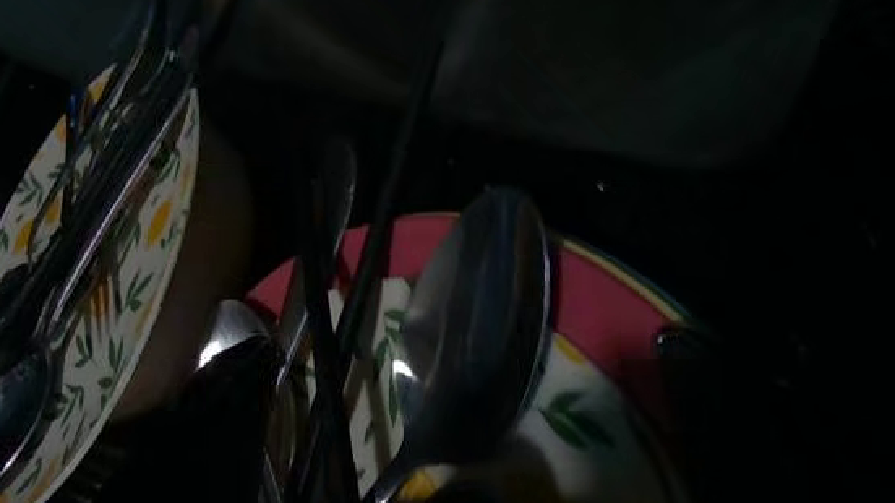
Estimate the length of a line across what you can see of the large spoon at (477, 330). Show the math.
Physical span ≈ 6.1 cm
Opposite edges: (442, 463), (515, 189)
Apparent span = sqrt((515 - 442)^2 + (463 - 189)^2) = 284 px
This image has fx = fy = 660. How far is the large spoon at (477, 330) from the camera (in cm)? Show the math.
Distance = focal length * physical span / apparent span = 660 * 6.1 / 284 = 14.2 cm
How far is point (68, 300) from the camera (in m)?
0.23
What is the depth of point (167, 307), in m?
0.20
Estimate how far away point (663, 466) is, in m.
0.11
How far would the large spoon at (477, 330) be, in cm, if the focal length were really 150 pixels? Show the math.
Distance = focal length * physical span / apparent span = 150 * 6.1 / 284 = 3.2 cm
